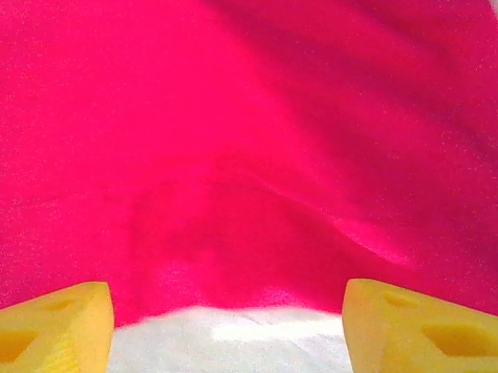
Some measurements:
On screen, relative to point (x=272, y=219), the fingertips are lower.
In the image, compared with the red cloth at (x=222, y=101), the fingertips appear lower.
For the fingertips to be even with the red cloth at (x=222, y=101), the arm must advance 0.173m.
